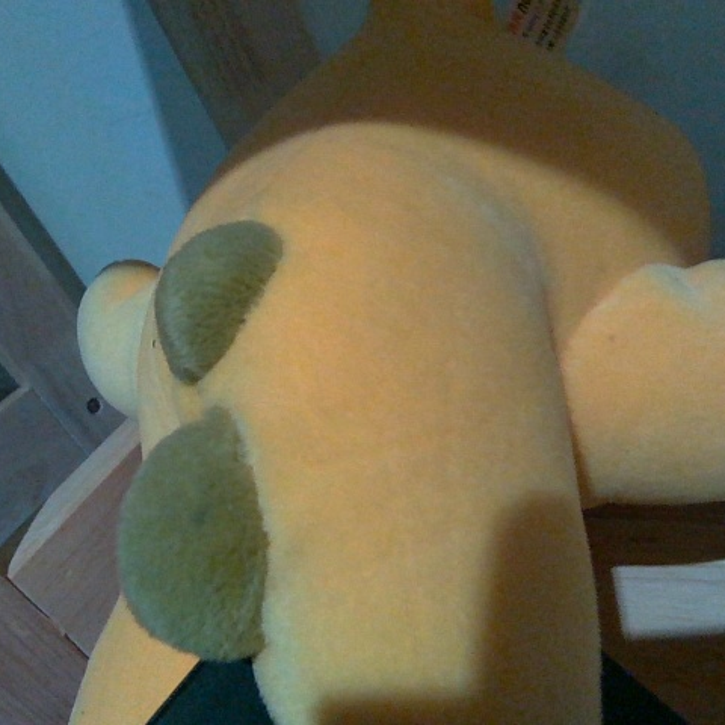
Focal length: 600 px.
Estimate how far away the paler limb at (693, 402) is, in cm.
10.0
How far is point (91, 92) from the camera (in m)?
0.370
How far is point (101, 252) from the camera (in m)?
0.459
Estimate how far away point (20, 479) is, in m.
0.423
